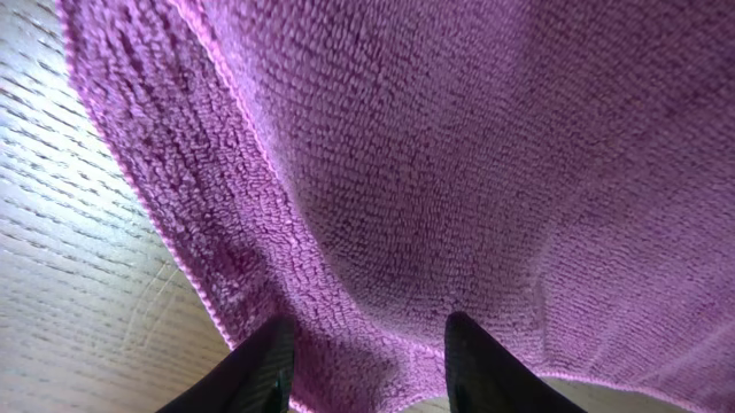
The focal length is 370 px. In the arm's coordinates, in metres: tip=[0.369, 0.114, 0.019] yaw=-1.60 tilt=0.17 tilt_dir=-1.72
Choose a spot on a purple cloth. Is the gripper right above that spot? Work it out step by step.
Purple cloth: at (407, 161)
Going straight down, the gripper lands at: (355, 306)
Error right in the image ≈ 0.013 m
Error up in the image ≈ 0.042 m
Image right, in the arm's axes = (cos(yaw), sin(yaw)) = (cos(-1.60), sin(-1.60)) = (-0.029, -1.000)
Image up, in the arm's axes = (-sin(yaw), cos(yaw)) = (1.000, -0.029)
Move = error right × image right + error up × image up = 0.013 × (-0.029, -1.000) + 0.042 × (1.000, -0.029) = (0.042, -0.014) m
Goal = tip + move = (0.369, 0.114) + (0.042, -0.014) = (0.411, 0.100) m
Length of the move = √(0.042² + (-0.014)²) = 0.044 m
Lined up (within 0.02 m)? 0.044 ≥ 0.02, so no
